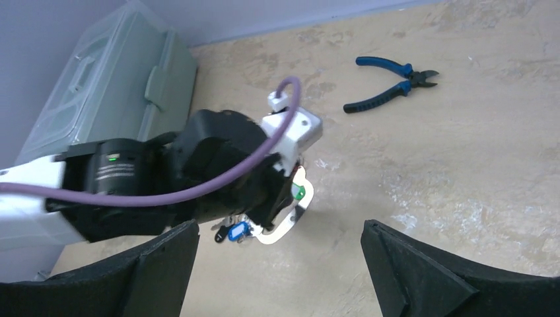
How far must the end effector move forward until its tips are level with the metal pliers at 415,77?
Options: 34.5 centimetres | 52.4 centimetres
34.5 centimetres

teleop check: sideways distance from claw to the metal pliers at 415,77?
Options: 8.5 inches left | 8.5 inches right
8.5 inches right

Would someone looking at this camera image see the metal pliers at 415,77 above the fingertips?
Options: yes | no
yes

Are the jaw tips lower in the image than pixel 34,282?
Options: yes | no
no

